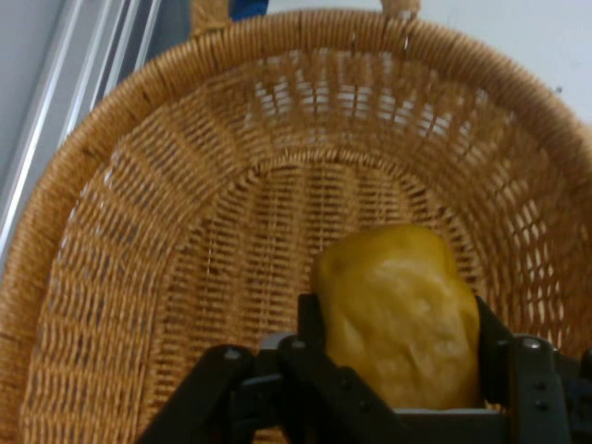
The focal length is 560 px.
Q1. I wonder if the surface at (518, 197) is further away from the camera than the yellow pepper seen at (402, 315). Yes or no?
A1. yes

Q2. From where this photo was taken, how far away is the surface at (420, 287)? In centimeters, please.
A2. 15.1

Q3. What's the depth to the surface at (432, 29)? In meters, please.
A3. 0.253

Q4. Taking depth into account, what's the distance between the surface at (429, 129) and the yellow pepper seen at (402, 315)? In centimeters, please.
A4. 16.2

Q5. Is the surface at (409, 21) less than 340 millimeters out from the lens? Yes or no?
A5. yes

